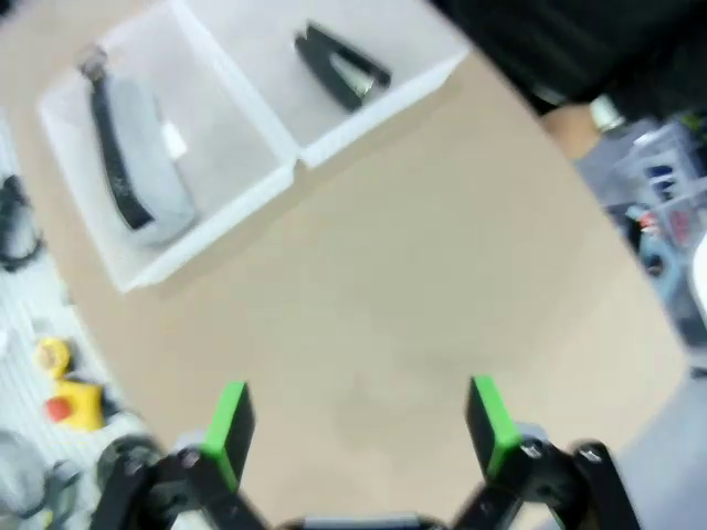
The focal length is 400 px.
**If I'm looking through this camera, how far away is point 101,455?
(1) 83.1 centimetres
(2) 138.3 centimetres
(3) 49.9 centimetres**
(3) 49.9 centimetres

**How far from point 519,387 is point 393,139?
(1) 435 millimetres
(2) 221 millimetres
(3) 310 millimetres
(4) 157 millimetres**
(3) 310 millimetres

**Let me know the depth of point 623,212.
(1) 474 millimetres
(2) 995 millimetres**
(2) 995 millimetres

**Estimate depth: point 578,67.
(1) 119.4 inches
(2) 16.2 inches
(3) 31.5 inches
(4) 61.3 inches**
(2) 16.2 inches

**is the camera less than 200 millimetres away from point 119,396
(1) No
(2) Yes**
(1) No

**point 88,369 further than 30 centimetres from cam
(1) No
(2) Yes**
(2) Yes

